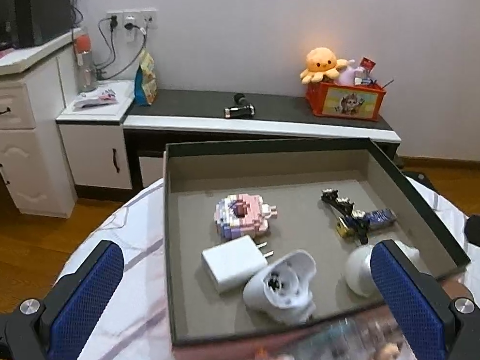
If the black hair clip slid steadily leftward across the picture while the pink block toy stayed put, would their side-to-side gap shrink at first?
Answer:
yes
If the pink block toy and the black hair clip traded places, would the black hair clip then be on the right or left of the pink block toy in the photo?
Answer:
left
